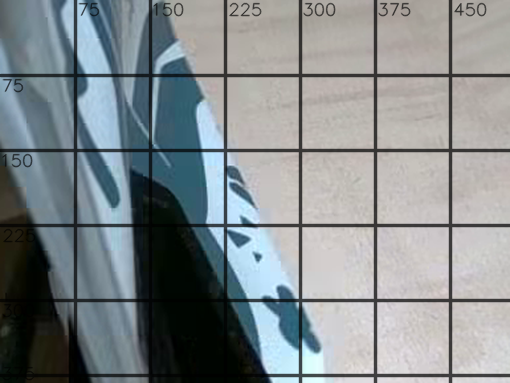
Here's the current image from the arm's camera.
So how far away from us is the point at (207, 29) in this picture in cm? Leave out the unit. 28.6
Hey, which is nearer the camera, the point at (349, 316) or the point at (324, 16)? point at (349, 316)
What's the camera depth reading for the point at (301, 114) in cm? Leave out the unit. 27.7
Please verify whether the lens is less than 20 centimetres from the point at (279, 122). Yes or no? No
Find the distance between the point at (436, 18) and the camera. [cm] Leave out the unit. 30.6
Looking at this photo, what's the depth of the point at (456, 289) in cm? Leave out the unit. 25.9
